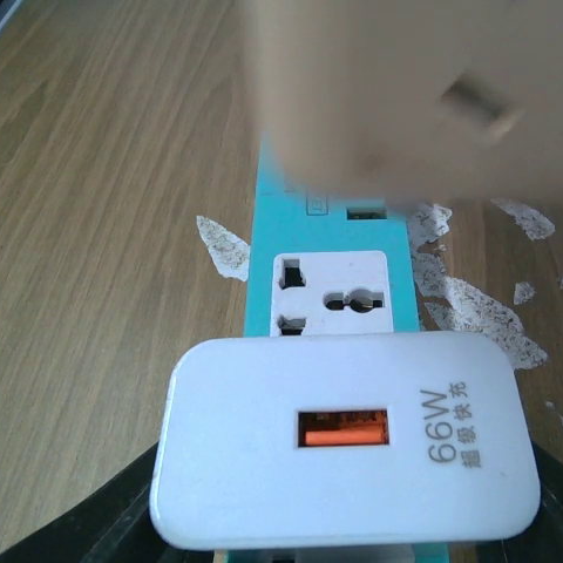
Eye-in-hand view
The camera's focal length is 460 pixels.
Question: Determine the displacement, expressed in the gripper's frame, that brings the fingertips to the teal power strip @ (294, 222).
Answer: 1.5 cm left, 2.5 cm up, 6.6 cm forward

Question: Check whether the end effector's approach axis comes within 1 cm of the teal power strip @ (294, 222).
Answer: Nope

